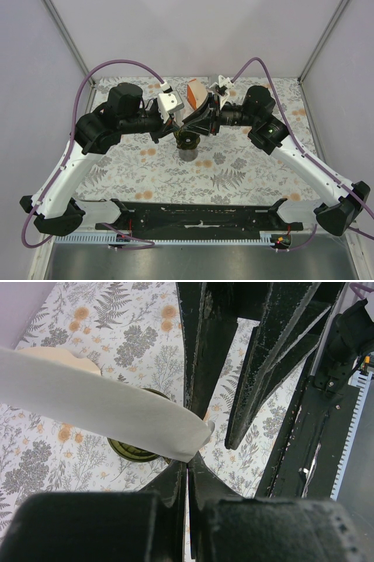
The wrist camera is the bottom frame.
1. How far is the point at (351, 375) from me, looking through this camera in centimeters?
51.0 centimetres
2. From the camera, how far is the dark green ribbed dripper @ (131, 452) in centimeters?
32.9 centimetres
3. Based on this photo, what's the distance between the floral desk @ (141, 340) and the dark green ribbed dripper @ (131, 452) in centimeters?
36.0 centimetres
4. Please report the distance between the lens and the point at (338, 352). Use centimeters.
49.5 centimetres
